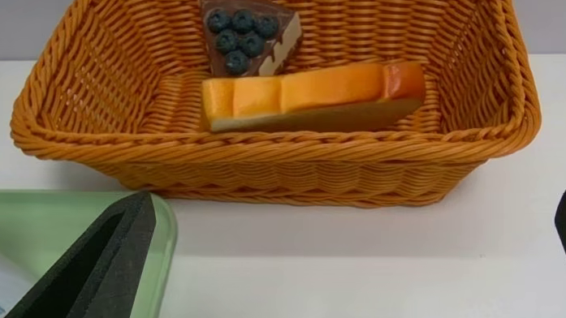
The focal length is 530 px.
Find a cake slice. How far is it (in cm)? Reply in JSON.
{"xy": [352, 97], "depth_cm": 28.1}
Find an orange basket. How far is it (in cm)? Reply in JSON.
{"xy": [106, 111], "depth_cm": 36.9}
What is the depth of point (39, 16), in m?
0.44
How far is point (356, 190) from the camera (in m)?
0.34
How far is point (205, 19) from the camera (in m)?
0.36
